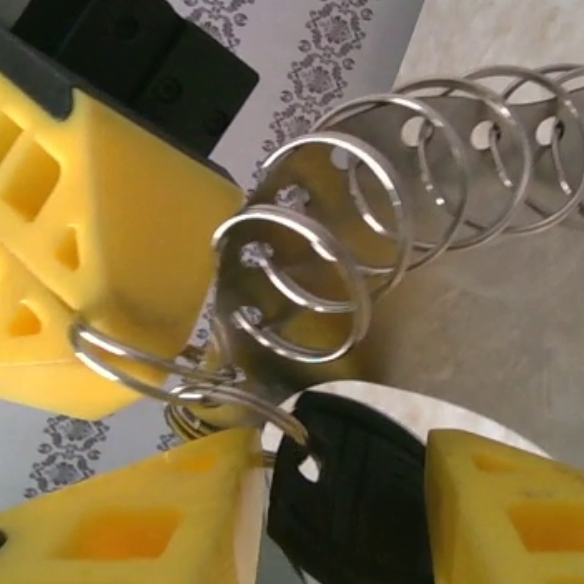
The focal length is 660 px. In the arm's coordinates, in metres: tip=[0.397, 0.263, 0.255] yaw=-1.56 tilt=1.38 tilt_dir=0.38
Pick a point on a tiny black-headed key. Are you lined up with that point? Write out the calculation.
Tiny black-headed key: pixel (350, 526)
Where the gripper would land, going straight down: (345, 460)
Error right in the image ≈ -0.005 m
Error up in the image ≈ -0.007 m
Image right, in the arm's axes = (cos(yaw), sin(yaw)) = (cos(-1.56), sin(-1.56)) = (0.011, -1.000)
Image up, in the arm's axes = (-sin(yaw), cos(yaw)) = (1.000, 0.011)
Move = error right × image right + error up × image up = -0.005 × (0.011, -1.000) + (-0.007) × (1.000, 0.011) = (-0.007, 0.005) m
Goal = tip + move = (0.397, 0.263) + (-0.007, 0.005) = (0.390, 0.268) m
Distance to move = √((-0.007)² + 0.005²) = 0.009 m
Lined up (within 0.02 m)? 0.009 < 0.02, so yes
